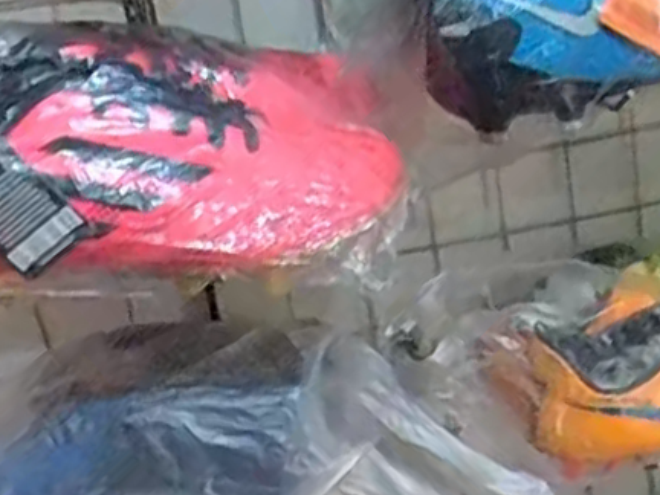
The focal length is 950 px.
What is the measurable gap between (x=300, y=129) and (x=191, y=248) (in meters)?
0.08

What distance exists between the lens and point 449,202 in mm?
635

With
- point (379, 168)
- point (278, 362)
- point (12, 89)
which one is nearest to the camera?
point (12, 89)

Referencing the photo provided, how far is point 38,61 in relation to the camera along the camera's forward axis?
0.42 m

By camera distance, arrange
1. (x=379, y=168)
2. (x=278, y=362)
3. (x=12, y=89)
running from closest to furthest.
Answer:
(x=12, y=89) → (x=379, y=168) → (x=278, y=362)

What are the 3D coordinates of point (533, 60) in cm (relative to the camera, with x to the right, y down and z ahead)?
(9.6, -8.8, 44.4)

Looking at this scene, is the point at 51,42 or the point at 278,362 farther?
the point at 278,362

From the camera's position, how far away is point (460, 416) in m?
0.53

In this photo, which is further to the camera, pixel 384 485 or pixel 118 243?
pixel 384 485

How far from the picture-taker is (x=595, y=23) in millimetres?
436

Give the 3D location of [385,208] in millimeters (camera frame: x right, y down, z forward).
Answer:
(26, -18, 440)

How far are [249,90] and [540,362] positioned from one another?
0.672 feet

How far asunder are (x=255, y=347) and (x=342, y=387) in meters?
0.06

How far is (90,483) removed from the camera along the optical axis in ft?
1.60

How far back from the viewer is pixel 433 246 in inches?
25.68

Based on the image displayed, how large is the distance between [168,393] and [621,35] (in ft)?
0.93

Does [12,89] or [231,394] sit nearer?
[12,89]

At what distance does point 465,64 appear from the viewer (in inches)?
17.67

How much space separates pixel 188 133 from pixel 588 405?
9.83 inches

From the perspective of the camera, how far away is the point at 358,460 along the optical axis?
52.5cm

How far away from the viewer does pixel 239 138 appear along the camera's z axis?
429mm

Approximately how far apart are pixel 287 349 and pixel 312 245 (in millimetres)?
106

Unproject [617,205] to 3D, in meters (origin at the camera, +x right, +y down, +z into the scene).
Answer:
(0.203, -0.030, 0.659)
